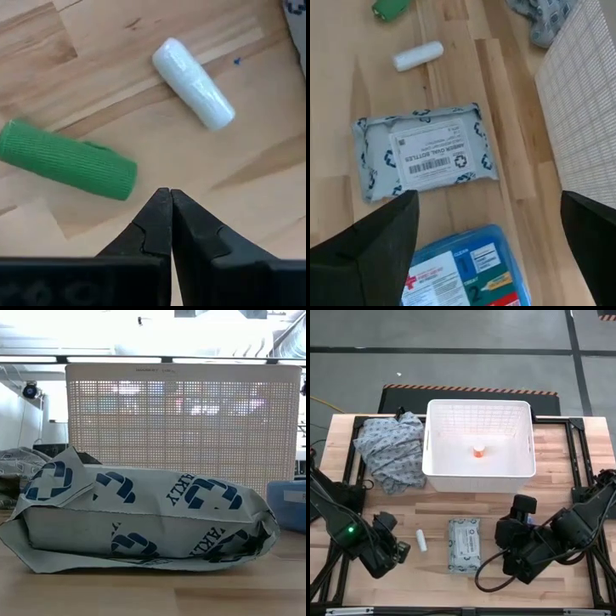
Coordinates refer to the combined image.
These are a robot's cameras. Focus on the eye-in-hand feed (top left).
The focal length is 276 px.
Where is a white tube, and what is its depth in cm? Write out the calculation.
Position in the image: (194, 83)
Edge pixels: (160, 47), (227, 125)
Span in pixels = √((227 - 160)² + (125 - 47)²) = 103 px
Real span ≈ 7.9 cm
Distance from the camera = focal length × real span / span in pixels = 276 × 7.9 / 103 = 21.2 cm
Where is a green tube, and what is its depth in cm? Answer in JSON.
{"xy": [64, 160], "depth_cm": 20.0}
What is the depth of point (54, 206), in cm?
23.0
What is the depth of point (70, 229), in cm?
23.6
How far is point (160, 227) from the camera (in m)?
0.073
